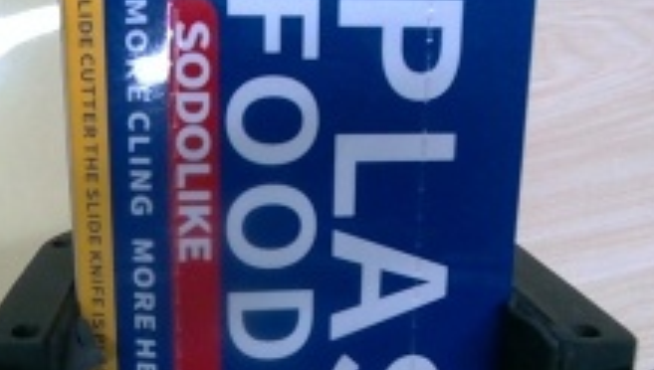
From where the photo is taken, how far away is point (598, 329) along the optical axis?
0.081 m

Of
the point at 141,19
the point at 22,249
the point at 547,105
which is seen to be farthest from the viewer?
the point at 547,105

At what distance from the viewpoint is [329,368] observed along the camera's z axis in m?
0.082

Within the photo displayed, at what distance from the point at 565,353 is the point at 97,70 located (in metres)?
0.062

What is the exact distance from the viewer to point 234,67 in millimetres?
75

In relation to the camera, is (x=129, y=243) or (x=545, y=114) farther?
(x=545, y=114)

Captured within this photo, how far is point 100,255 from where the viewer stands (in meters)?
0.074

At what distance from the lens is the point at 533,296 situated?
88mm

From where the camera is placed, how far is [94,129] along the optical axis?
72mm

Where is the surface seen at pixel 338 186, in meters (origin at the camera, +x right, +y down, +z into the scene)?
(0.001, 0.000, 0.080)

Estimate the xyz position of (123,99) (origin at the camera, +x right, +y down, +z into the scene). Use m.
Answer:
(-0.023, -0.010, 0.073)

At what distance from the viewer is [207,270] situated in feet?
0.253

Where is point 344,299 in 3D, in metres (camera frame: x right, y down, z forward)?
(0.002, 0.014, 0.082)

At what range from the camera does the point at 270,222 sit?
7.8 centimetres

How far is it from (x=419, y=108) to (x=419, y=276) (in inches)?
0.81

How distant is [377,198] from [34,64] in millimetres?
270

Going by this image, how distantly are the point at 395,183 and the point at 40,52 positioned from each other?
0.887ft

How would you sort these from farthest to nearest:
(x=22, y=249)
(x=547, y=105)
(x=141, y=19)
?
(x=547, y=105) > (x=22, y=249) > (x=141, y=19)

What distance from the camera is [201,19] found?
2.89 inches

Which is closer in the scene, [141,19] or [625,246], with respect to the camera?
[141,19]

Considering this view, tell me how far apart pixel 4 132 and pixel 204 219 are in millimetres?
264

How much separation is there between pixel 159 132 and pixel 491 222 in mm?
43

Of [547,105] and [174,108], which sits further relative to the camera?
[547,105]
